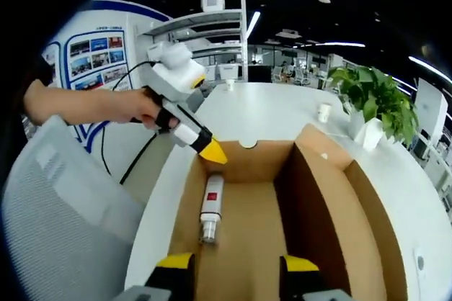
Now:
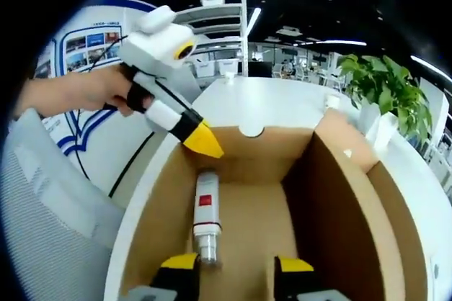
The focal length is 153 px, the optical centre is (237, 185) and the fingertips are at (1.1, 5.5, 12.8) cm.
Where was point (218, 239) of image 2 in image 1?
[217, 225]
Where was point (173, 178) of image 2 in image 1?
[192, 180]
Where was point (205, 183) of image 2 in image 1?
[213, 184]
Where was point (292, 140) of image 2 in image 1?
[278, 149]
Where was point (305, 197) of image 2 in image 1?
[289, 195]
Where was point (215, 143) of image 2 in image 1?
[222, 153]
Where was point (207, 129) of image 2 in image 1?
[216, 143]
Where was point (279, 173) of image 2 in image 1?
[270, 174]
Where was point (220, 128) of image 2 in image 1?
[225, 142]
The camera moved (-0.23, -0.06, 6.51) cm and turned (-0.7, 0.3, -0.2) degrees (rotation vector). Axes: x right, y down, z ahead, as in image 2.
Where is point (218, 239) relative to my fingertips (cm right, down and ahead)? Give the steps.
In image 1: (217, 225)
Lens distortion: small
Without the rotation = (217, 225) rotated by (0.7, -0.3, 0.2) degrees = (216, 223)
Disparity in y = 223 - 239 = -16 px
Pixels from centre = 223 - 185 = 38 px
Depth = (focal length × move down - pixels from centre × move ahead) / disparity = (153 × (-0.06) - 38 × 6.51) / (-16) = (-9.18 - 247.38) / (-16) = -256.56 / (-16) = 16.0 cm
Right of the camera ≈ -2.1 cm
Down from the camera ≈ 6.0 cm
From the fingertips = (right, down, depth) - fingertips = (-2.1, 6.0, 16.0) - (1.1, 5.5, 12.8) = (-3.2, 0.5, 3.2) cm
Between the fingers? no
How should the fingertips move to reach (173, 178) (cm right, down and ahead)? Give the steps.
In image 1: (192, 180)
Lens distortion: too large to triangulate
Depth ≈ 14.1 cm
Right of the camera ≈ -6.3 cm
Down from the camera ≈ -0.6 cm
From the fingertips = (right, down, depth) - fingertips = (-6.3, -0.6, 14.1) - (1.1, 5.5, 12.8) = (-7.4, -6.1, 1.3) cm
Between the fingers? no
